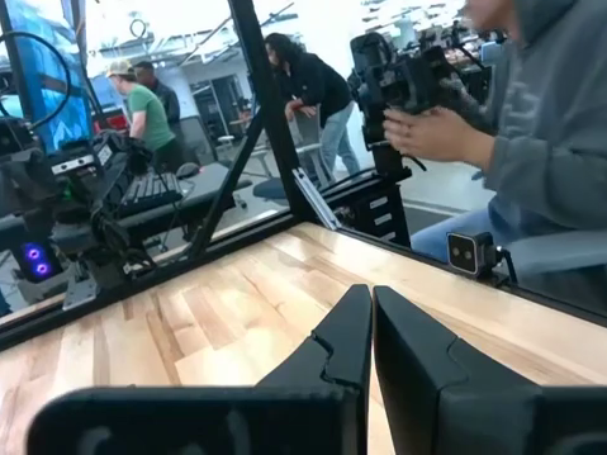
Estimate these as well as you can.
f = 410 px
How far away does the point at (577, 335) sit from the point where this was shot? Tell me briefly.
33.3cm or so.
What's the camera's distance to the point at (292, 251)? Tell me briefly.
73.8cm from the camera.
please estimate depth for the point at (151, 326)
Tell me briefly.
Looks like 60.5cm.
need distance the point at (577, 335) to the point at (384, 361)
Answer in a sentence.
I'd say 33.5cm.
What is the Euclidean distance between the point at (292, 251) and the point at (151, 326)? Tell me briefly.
Roughly 25.9cm.
